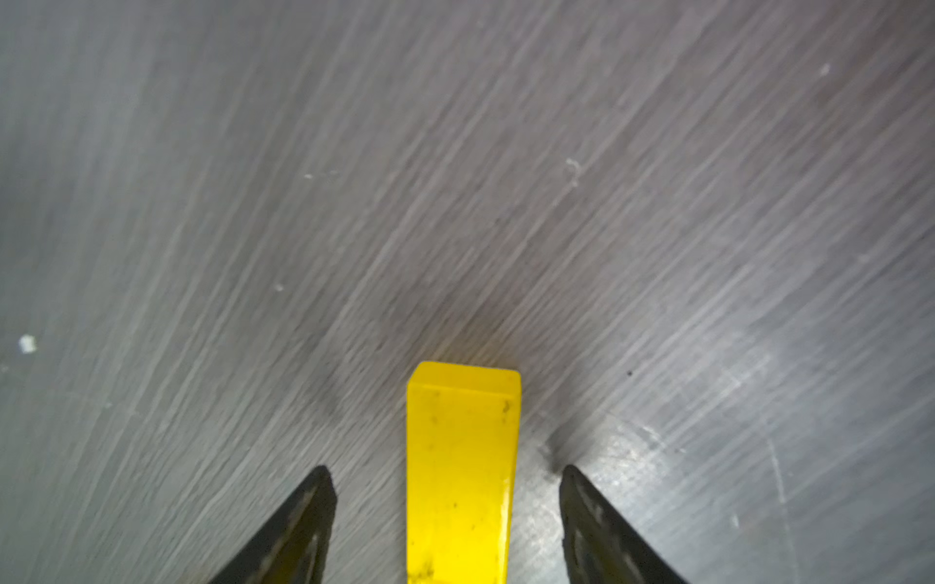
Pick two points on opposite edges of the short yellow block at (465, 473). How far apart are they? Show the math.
True span ≈ 3.0 cm
Edge pixels: (407, 472), (514, 474)
Span in the image = √((514 - 407)² + (474 - 472)²) = 107 px
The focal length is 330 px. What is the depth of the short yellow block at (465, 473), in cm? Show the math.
Depth = focal length × true span / span in the image = 330 × 3.0 / 107 = 9.3 cm
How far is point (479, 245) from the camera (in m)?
0.093
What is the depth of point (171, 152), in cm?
10.7
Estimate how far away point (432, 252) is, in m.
0.096
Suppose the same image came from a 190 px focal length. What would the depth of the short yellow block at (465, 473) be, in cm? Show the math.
Depth = focal length × true span / span in the image = 190 × 3.0 / 107 = 5.3 cm
